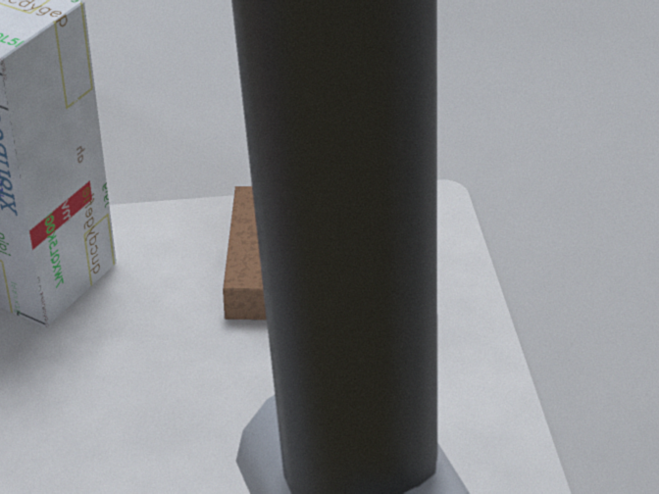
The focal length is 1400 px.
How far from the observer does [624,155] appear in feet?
2.730

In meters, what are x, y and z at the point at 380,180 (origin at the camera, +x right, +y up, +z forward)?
(0.013, 0.018, 0.374)

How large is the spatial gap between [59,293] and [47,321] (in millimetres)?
16

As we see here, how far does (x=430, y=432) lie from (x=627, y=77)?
495 mm

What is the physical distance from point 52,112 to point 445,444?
0.241m

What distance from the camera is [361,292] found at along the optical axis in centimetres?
39.9

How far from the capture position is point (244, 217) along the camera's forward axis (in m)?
0.748

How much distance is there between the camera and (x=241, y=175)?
2.677ft

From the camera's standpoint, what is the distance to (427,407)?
44.8 cm

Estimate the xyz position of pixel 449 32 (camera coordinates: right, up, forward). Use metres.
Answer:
(0.080, 0.143, 0.941)

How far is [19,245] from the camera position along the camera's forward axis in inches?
26.83

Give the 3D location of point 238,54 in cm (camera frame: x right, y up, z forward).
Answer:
(-2.4, 5.1, 37.2)

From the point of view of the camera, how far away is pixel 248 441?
1.660ft

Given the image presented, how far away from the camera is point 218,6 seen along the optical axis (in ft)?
3.177

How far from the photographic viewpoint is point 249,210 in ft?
2.469
